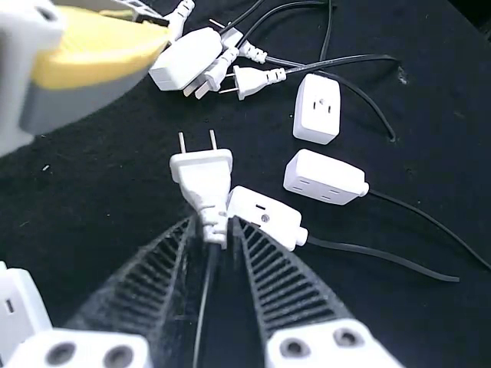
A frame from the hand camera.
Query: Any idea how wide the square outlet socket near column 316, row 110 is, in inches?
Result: 1.3 inches
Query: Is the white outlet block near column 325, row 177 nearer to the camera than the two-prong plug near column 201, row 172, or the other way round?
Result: The two-prong plug
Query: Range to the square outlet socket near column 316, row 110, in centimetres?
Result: 25.1 centimetres
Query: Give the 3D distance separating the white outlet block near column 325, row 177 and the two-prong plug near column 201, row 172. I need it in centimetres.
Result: 11.7 centimetres
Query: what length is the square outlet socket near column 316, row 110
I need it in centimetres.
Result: 5.1 centimetres
